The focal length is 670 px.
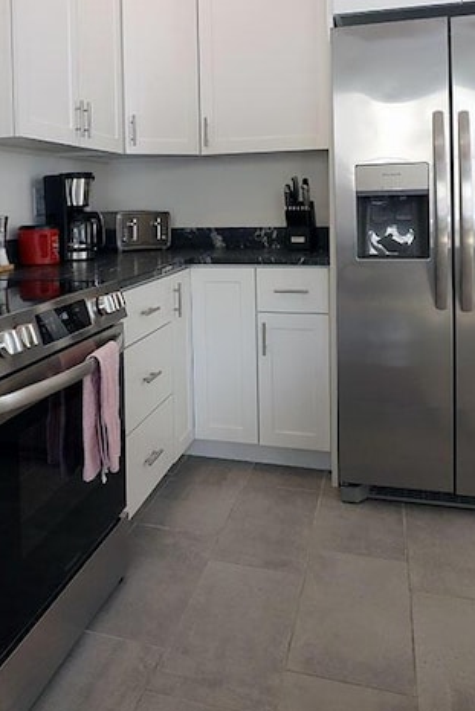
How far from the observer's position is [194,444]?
3.25m

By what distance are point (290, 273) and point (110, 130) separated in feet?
3.28

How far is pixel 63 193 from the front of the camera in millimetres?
2733

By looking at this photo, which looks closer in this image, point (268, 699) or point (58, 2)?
point (268, 699)

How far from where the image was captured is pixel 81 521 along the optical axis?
1.86 m

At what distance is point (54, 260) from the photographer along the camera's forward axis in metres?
2.67

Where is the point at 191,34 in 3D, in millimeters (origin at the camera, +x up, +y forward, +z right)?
(1540, 3000, -210)

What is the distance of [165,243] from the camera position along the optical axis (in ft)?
10.7

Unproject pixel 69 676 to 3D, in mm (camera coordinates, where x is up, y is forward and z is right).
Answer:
(-780, 1832, -433)

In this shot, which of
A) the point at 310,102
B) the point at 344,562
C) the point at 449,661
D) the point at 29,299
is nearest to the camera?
the point at 29,299

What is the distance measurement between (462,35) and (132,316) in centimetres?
158

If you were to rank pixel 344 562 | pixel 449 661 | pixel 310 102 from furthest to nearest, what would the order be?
pixel 310 102 > pixel 344 562 > pixel 449 661

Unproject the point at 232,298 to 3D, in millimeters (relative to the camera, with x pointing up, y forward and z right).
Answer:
(263, 2953, -27)

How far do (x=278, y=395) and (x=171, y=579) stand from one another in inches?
38.7

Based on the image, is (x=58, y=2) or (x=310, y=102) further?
(x=310, y=102)

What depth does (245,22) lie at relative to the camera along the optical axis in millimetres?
2936

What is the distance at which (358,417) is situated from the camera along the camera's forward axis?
9.31 ft

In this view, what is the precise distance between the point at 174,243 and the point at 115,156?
0.58m

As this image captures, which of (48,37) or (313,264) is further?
(313,264)

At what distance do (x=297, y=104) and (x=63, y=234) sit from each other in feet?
3.99

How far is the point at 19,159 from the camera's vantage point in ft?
8.70

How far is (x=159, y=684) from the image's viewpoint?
183 cm

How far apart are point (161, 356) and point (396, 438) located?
0.97 metres
